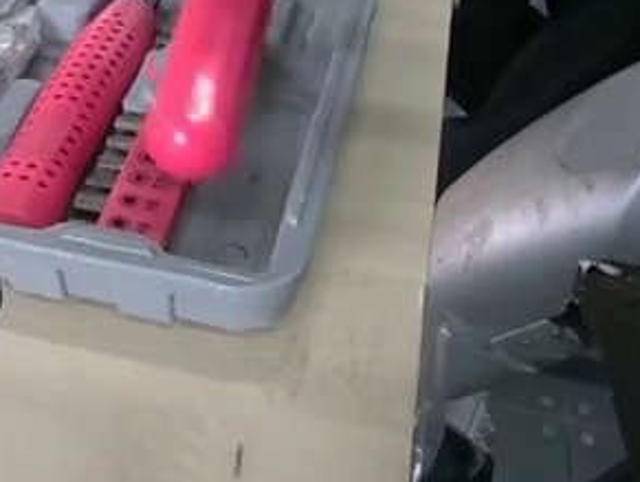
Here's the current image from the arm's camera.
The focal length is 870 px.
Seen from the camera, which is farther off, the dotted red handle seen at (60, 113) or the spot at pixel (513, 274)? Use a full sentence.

Comparing the dotted red handle seen at (60, 113) with the spot at pixel (513, 274), the object at greater depth is the spot at pixel (513, 274).

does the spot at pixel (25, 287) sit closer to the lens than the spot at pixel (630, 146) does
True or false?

True

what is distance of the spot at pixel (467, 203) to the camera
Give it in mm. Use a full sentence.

Relative to the camera, the spot at pixel (467, 203) sits at a depth of 447 millimeters.

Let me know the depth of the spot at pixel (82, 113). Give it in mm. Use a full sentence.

From where the picture was taken, the spot at pixel (82, 113) is about 220 millimeters away.

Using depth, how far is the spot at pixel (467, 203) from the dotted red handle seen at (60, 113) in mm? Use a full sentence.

The dotted red handle seen at (60, 113) lies at a distance from the spot at pixel (467, 203) of about 269 millimeters.

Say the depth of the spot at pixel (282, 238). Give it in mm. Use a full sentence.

In this image, the depth of the spot at pixel (282, 238) is roughly 189 millimeters.

